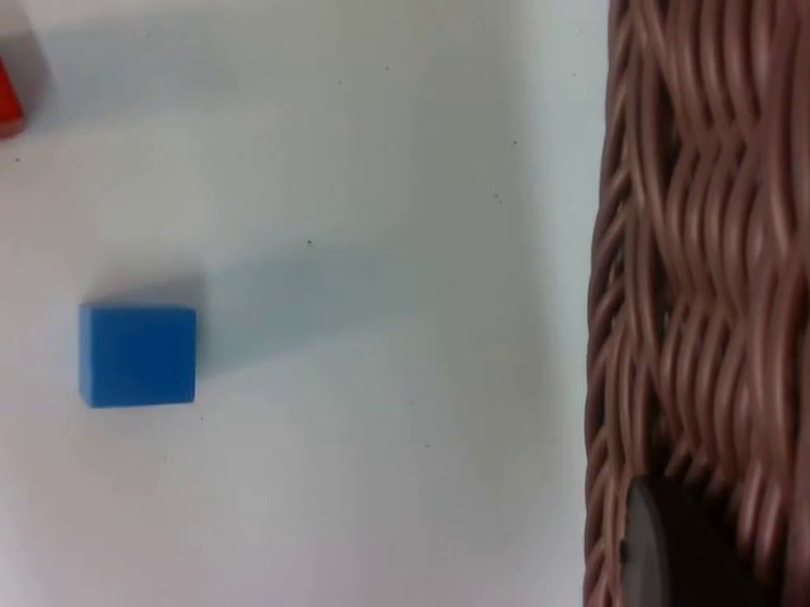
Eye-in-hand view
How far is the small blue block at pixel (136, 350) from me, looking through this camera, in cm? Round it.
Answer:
22
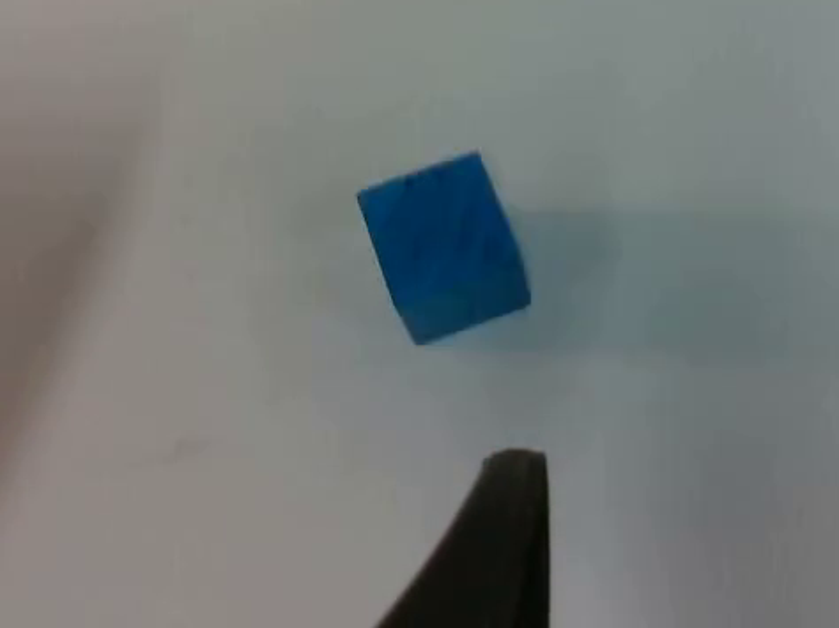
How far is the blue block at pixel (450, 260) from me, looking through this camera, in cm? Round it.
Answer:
38
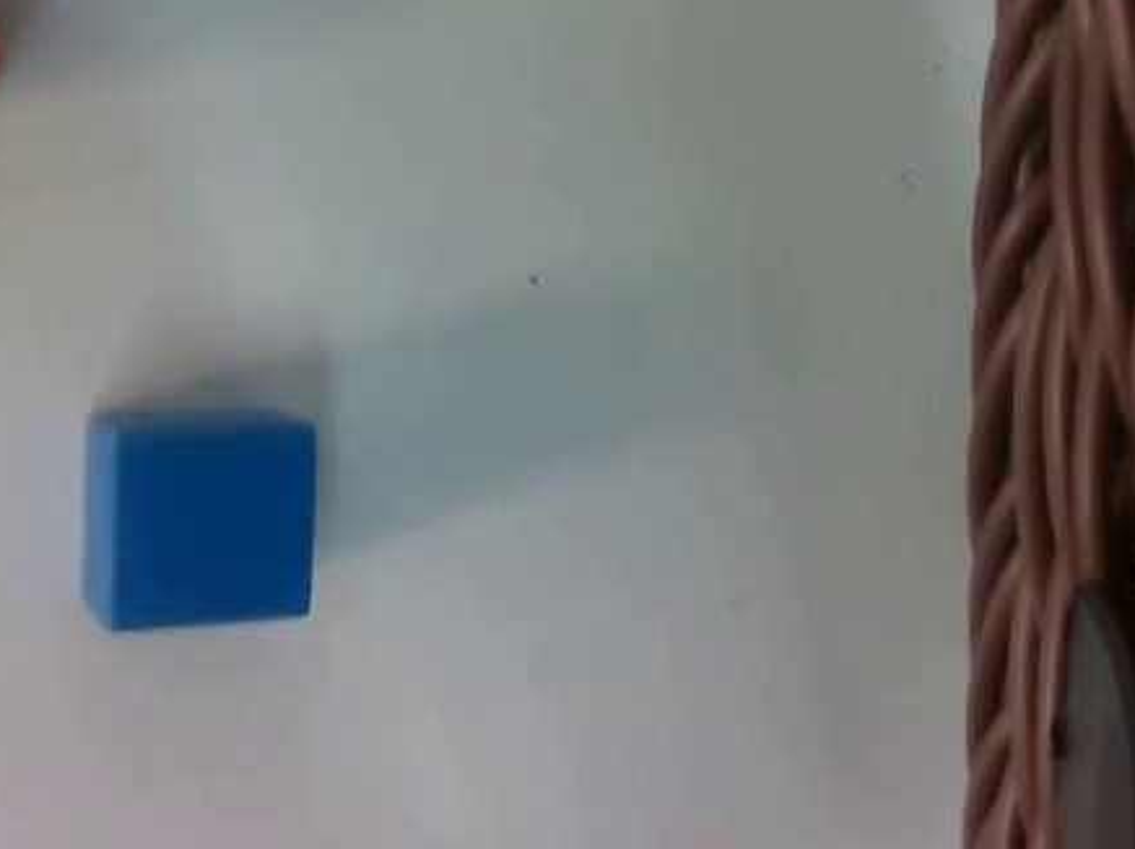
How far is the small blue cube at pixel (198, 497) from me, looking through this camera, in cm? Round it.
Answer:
23
